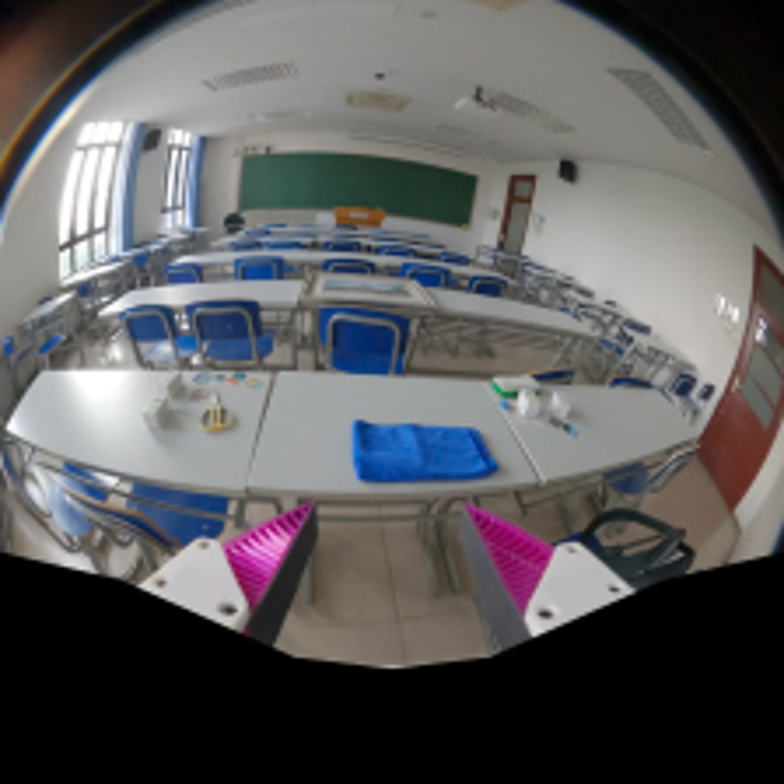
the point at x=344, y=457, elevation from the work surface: 0.000 metres.
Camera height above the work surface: 0.455 metres.
